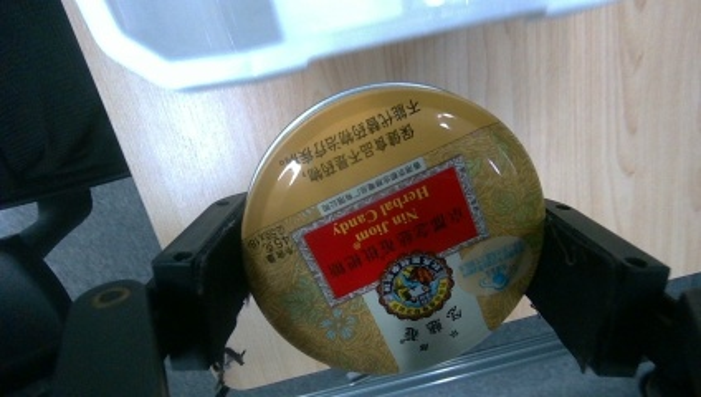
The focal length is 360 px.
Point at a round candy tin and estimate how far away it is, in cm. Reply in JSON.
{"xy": [395, 215], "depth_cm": 7.4}
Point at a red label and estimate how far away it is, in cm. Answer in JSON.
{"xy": [419, 219], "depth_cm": 7.5}
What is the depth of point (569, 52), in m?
0.243
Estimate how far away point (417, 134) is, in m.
0.070
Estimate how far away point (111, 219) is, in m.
0.841
